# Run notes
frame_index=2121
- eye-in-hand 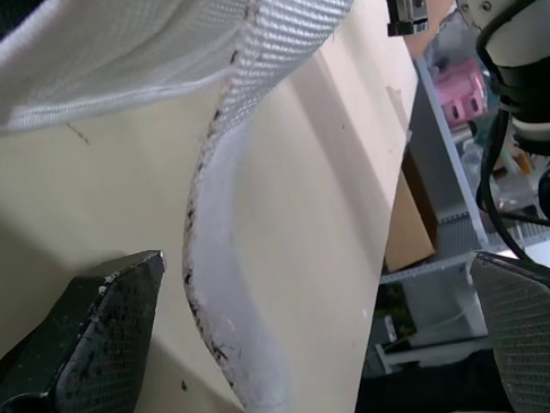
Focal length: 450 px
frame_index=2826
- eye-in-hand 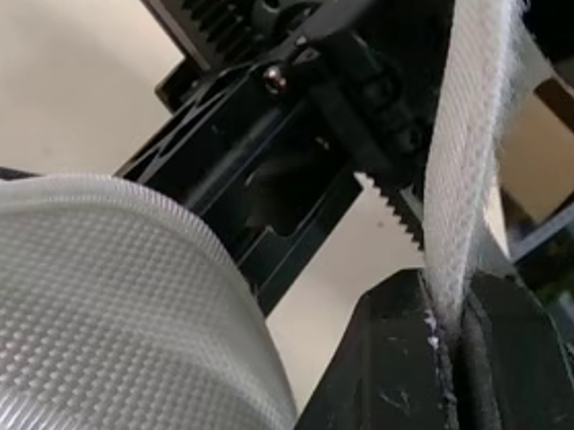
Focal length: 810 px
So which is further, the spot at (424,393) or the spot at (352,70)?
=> The spot at (352,70) sits farther back.
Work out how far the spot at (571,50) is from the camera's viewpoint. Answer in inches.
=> That's 5 in.
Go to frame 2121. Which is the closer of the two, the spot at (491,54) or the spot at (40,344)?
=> The nearer one is the spot at (40,344).
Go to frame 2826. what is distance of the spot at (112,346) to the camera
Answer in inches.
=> Estimated at 4 in.
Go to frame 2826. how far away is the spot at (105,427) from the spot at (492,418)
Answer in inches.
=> approx 2 in
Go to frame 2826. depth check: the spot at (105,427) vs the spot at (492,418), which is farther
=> The spot at (105,427) is further away.
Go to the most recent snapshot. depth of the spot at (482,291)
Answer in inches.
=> Roughly 3 in.
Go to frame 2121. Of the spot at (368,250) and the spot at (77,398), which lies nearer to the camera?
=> The spot at (77,398) is nearer.
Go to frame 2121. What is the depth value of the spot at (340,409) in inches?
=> Maybe 6 in.
